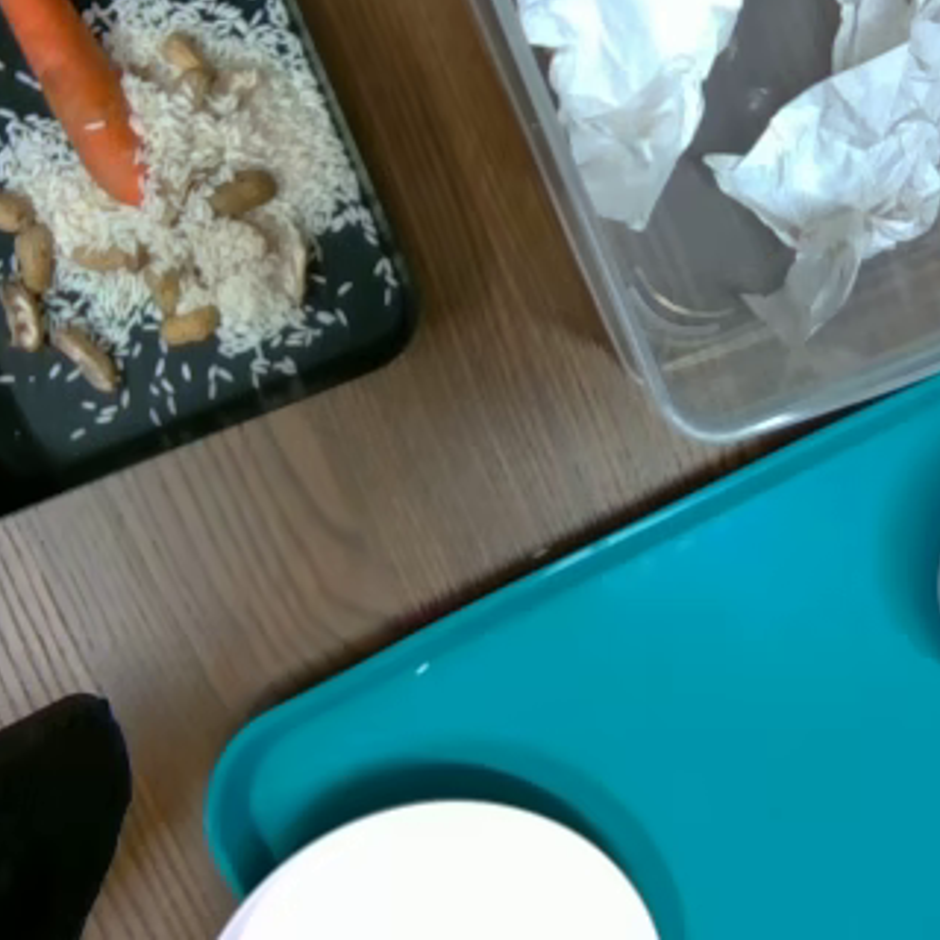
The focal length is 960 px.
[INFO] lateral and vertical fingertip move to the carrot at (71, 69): 0.173m left / 0.036m up
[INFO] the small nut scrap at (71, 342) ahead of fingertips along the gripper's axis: 0.255m
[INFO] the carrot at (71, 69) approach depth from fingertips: 0.268m
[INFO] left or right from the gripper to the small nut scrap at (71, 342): left
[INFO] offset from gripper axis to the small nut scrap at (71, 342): 0.189m left / 0.058m down
